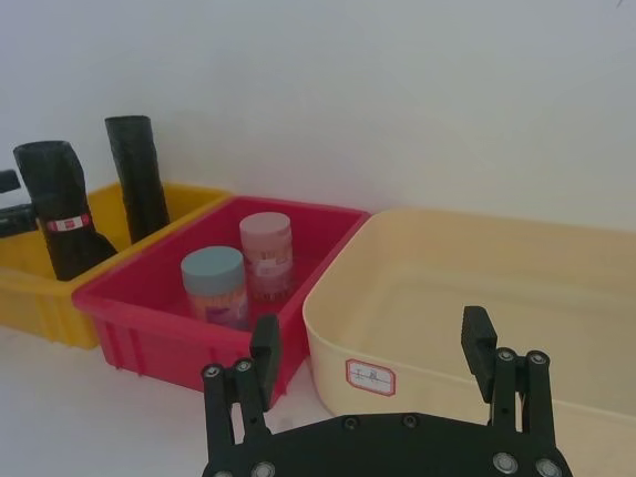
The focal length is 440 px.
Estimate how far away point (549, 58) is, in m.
0.39
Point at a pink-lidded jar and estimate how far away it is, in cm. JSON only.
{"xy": [267, 239], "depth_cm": 41.1}
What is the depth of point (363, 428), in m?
0.11
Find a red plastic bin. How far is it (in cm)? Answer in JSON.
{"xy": [116, 305], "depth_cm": 32.2}
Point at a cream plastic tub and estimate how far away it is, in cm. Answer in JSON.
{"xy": [612, 302], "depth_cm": 43.2}
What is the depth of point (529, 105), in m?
0.41
